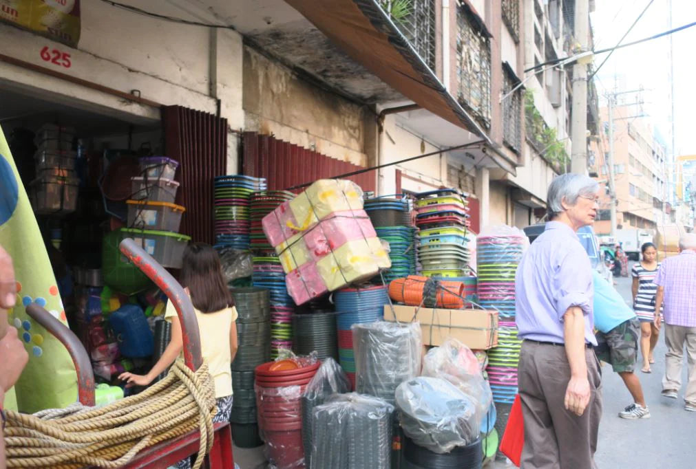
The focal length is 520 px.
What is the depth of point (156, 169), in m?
5.039
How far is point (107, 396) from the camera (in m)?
1.580
